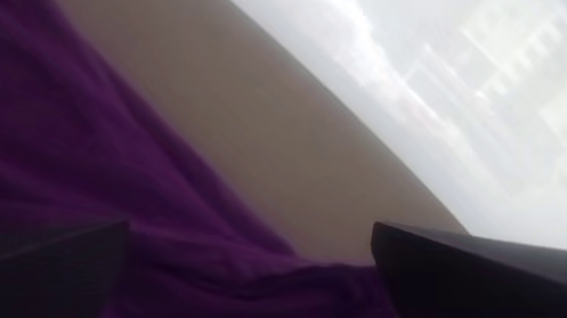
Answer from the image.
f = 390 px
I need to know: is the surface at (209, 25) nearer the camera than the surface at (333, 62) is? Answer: Yes.
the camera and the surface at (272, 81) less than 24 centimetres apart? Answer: No.
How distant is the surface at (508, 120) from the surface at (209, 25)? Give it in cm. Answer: 39.0 centimetres.
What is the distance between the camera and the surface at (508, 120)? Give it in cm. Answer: 45.5 centimetres.
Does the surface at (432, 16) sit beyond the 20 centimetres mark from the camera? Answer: Yes.
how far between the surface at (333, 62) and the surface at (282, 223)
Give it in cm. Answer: 40.8 centimetres.
